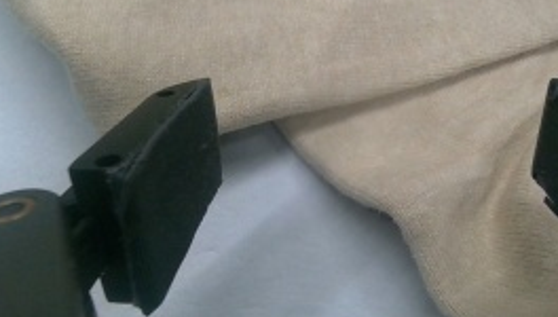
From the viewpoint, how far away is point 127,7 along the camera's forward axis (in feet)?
0.460

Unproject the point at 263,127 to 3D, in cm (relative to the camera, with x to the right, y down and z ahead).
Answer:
(-0.4, -1.0, 15.1)

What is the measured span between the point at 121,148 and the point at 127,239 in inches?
0.58

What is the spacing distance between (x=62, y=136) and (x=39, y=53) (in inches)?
1.39

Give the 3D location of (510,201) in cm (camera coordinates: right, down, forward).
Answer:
(6.7, 1.3, 12.5)

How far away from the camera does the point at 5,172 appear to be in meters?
0.149

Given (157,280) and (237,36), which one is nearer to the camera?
(157,280)

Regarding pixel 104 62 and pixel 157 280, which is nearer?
pixel 157 280

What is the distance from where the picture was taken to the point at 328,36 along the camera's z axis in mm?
148

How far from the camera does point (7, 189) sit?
5.76 inches

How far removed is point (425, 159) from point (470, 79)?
3.7cm

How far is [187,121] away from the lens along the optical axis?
0.307ft

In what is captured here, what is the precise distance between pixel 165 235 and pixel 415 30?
10.9 cm

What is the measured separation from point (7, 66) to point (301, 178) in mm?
106

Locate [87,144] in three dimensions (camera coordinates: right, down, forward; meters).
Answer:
(-0.058, -0.004, 0.153)

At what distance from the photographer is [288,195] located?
0.461 feet

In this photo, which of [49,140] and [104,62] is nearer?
[104,62]

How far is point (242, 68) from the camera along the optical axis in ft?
0.454

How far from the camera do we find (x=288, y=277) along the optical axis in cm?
13.0

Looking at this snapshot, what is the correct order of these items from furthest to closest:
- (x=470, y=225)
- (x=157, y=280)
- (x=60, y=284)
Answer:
(x=470, y=225) > (x=157, y=280) > (x=60, y=284)

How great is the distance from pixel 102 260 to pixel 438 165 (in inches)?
3.75

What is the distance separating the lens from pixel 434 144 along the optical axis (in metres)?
0.138

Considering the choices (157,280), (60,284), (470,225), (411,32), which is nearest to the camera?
(60,284)
